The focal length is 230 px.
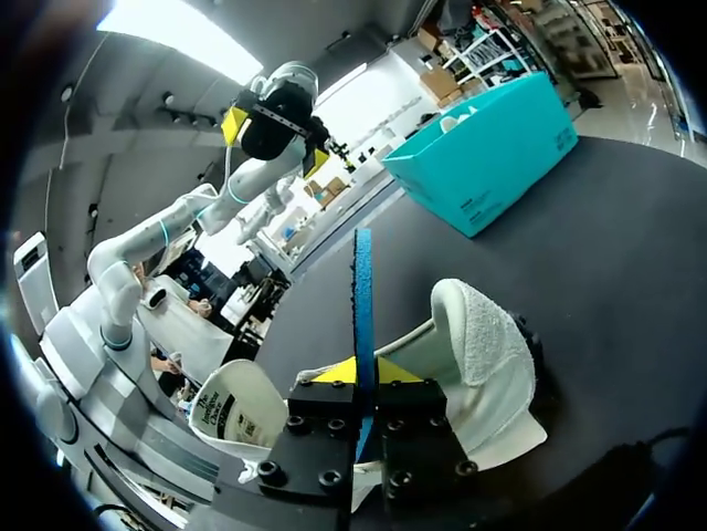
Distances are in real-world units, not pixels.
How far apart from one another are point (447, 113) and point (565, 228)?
512 millimetres

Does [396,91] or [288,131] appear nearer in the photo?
[288,131]

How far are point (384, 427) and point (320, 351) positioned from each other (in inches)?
13.70

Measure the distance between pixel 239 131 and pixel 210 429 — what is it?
227 mm

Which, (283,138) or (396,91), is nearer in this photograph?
(283,138)

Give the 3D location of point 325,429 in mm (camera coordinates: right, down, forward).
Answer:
(-15, 53, 64)

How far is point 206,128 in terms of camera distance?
2284 mm

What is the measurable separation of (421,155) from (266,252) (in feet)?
6.808

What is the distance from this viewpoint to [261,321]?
4599 mm

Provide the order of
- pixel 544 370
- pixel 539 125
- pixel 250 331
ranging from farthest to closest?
pixel 250 331 > pixel 539 125 > pixel 544 370

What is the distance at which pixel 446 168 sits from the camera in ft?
0.841

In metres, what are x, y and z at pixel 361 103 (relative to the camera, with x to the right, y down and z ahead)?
(-0.135, -3.281, 3.652)

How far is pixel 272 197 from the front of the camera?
1532mm

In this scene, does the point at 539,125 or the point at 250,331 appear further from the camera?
the point at 250,331

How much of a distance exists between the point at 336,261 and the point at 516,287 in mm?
588

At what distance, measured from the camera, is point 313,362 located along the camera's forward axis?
37.7 centimetres

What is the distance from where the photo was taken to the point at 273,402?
0.412 feet

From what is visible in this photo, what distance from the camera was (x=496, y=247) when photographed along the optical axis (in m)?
0.253

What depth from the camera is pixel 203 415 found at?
80 millimetres

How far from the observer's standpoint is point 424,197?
16.15 inches

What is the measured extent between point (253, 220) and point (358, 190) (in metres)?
0.911

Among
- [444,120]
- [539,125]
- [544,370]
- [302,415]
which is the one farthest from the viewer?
[444,120]

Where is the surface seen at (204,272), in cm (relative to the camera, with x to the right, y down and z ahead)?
(-198.7, 0.2, 231.5)
